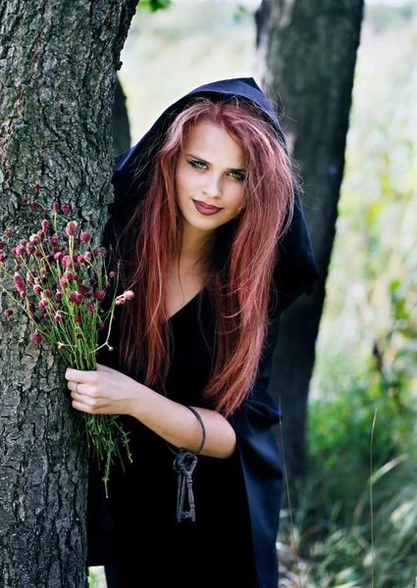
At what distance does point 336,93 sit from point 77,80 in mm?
1982

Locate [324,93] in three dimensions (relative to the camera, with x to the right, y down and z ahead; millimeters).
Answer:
(575, -996, 3457)

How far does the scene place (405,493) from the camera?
157 inches

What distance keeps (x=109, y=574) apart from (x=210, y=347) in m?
0.90

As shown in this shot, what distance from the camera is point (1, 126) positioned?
5.68 feet

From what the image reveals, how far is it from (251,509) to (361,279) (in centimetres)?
338

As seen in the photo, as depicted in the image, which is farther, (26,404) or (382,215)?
(382,215)

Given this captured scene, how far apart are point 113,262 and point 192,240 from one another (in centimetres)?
34

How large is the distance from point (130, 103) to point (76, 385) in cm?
648

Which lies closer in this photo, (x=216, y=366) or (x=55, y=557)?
(x=55, y=557)

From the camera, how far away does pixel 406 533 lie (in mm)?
3668

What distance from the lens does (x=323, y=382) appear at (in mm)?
5242

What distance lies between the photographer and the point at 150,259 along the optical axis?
2.26 m

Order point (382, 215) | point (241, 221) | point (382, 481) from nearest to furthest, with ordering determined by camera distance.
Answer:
1. point (241, 221)
2. point (382, 481)
3. point (382, 215)

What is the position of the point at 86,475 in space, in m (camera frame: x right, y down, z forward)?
(-0.35, 0.53, 2.01)

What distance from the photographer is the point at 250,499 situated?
2.34m

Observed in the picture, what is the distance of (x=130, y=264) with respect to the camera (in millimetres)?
2270

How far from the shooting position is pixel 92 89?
1.83m

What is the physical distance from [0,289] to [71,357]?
250 millimetres

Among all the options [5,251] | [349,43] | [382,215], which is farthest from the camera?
[382,215]

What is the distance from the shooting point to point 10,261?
1.76 m

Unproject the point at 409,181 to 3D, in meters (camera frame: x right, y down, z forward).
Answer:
(1.52, -0.85, 5.27)

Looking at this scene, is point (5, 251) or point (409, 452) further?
point (409, 452)
